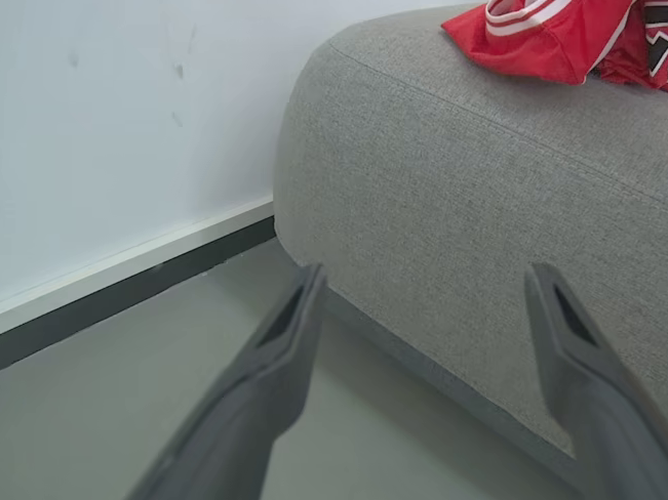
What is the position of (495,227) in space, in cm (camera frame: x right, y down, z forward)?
(11.9, -1.6, 35.5)

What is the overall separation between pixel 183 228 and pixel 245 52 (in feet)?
0.69

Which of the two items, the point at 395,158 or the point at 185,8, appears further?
the point at 185,8

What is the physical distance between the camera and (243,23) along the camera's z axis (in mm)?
538

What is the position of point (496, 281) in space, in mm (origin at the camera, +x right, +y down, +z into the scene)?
(123, 24, 365)

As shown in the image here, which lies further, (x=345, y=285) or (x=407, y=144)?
(x=345, y=285)

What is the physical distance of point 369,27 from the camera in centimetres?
45.7

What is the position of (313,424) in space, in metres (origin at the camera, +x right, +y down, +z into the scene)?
(-0.019, 0.175, 0.504)

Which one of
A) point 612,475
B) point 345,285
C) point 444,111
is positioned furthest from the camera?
point 345,285

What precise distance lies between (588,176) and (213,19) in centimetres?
38.9

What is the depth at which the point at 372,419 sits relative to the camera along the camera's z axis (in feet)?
1.69

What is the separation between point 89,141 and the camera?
0.49 metres

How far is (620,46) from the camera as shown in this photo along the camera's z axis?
0.35 m

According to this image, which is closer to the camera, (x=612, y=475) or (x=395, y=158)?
(x=612, y=475)

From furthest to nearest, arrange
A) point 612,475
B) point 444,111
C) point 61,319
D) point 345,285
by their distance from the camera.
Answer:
1. point 61,319
2. point 345,285
3. point 444,111
4. point 612,475

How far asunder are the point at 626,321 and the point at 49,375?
0.52m

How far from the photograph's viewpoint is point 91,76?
1.522 ft

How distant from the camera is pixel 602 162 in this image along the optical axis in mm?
318

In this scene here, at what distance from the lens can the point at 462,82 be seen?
382 millimetres

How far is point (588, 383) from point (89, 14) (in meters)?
0.48

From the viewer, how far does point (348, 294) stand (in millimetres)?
485

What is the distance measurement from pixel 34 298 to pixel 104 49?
0.778 feet

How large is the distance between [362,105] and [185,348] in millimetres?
327
